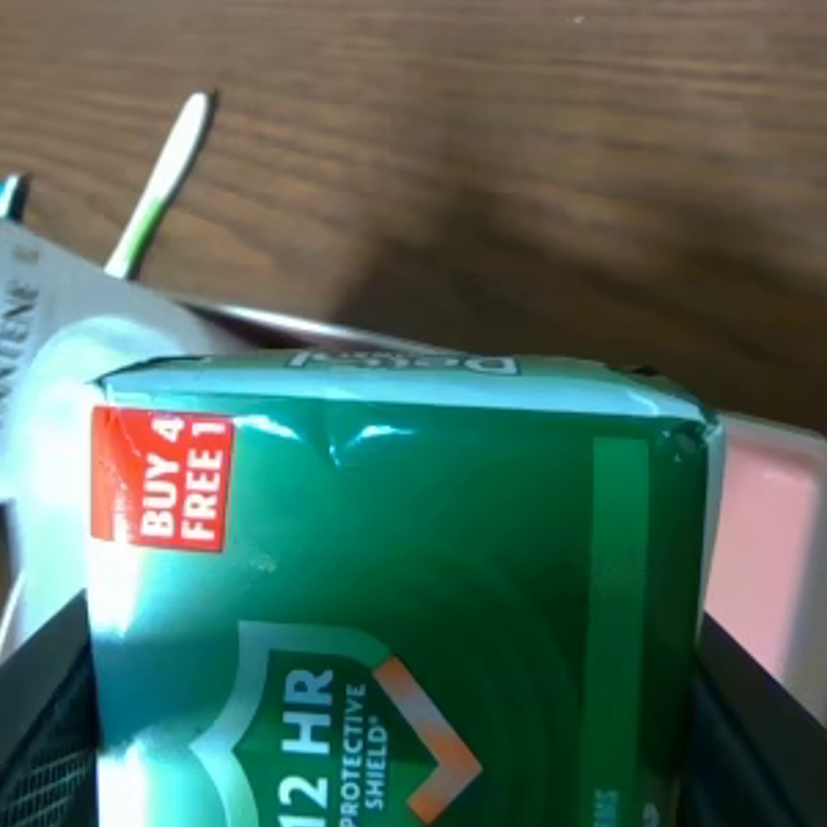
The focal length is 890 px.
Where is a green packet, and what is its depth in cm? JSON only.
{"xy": [399, 539], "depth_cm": 7.0}
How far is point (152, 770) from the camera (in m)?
0.07
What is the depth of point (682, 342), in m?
0.26
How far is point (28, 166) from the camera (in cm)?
45.9
